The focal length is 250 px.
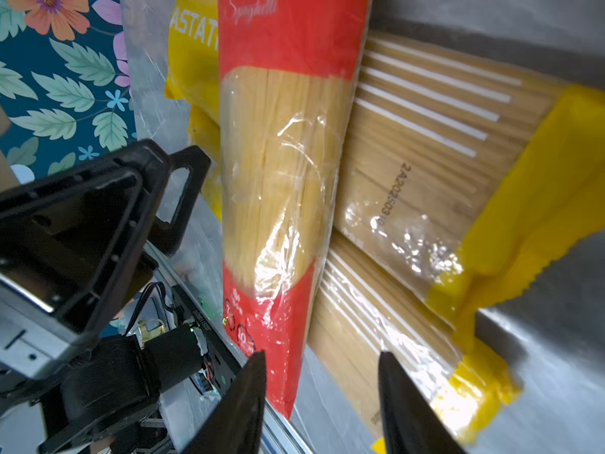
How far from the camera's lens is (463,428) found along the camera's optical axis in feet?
0.34

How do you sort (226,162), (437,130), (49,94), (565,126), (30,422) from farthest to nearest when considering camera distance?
1. (49,94)
2. (30,422)
3. (226,162)
4. (437,130)
5. (565,126)

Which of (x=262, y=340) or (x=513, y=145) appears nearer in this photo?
(x=513, y=145)

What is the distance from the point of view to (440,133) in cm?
8.5

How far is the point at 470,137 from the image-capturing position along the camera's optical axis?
8.0 centimetres

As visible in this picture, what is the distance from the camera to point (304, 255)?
4.75 inches

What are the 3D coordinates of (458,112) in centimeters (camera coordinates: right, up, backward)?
(5.3, 3.7, -8.2)

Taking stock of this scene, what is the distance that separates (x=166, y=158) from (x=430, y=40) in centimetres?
12.4

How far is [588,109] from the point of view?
0.06m

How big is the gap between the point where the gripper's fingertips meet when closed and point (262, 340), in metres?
0.06

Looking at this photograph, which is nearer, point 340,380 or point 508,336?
point 508,336

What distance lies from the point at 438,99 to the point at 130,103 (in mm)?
571

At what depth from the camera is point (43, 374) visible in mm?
118

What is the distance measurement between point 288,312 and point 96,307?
82 millimetres

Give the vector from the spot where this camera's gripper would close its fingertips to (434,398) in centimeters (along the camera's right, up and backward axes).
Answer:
(5.1, -2.2, -1.2)

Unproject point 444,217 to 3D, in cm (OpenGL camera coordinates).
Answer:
(5.1, 0.3, -8.8)

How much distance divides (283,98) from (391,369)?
0.10m

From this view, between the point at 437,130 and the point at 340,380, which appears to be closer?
the point at 437,130

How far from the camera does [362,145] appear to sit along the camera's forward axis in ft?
0.35

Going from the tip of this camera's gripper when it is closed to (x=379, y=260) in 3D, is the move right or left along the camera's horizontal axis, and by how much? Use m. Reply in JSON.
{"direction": "right", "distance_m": 0.030}

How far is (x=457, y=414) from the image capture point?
102mm

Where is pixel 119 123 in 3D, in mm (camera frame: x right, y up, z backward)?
(-337, 181, -491)

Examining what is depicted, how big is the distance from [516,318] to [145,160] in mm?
170

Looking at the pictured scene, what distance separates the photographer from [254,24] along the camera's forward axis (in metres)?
0.10

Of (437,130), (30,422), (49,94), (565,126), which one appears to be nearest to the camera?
(565,126)

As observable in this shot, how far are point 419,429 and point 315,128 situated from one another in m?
0.10

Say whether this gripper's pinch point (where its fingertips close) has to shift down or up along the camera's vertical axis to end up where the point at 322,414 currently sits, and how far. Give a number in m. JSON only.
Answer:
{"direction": "down", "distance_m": 0.095}
